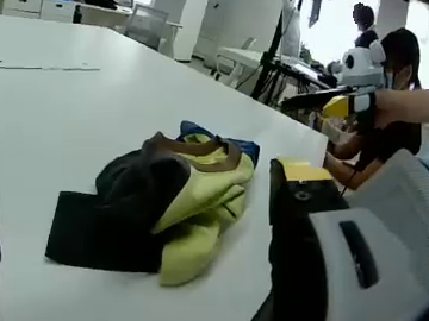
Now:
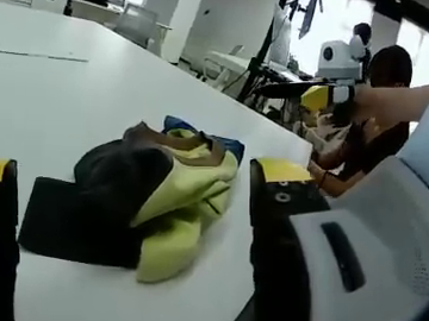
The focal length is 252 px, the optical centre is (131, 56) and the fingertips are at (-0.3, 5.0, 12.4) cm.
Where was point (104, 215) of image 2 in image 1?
[126, 224]
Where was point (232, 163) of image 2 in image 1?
[249, 165]
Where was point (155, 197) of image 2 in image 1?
[175, 205]
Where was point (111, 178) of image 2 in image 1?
[131, 188]
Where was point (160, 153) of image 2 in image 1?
[177, 163]
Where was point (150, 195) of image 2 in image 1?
[170, 203]
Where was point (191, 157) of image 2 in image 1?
[207, 163]
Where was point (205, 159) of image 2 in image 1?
[221, 164]
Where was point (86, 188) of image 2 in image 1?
[108, 199]
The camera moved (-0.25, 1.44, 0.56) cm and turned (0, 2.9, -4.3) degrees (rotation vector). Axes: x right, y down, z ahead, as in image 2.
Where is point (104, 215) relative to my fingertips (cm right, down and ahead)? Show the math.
Match in image 1: (126, 224)
Lens distortion: too large to triangulate
Estimated depth ≈ 16.4 cm
Right of the camera ≈ -2.1 cm
Down from the camera ≈ 12.3 cm
Offset = (right, down, depth) - fingertips = (-2.1, 12.3, 16.4) - (-0.3, 5.0, 12.4) = (-1.8, 7.3, 4.0) cm
Between the fingers? no
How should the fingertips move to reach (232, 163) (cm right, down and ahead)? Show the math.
Match in image 1: (249, 165)
Lens distortion: too large to triangulate
Estimated depth ≈ 27.3 cm
Right of the camera ≈ 12.6 cm
Down from the camera ≈ 13.3 cm
Offset = (right, down, depth) - fingertips = (12.6, 13.3, 27.3) - (-0.3, 5.0, 12.4) = (12.9, 8.3, 14.9) cm
Between the fingers? no
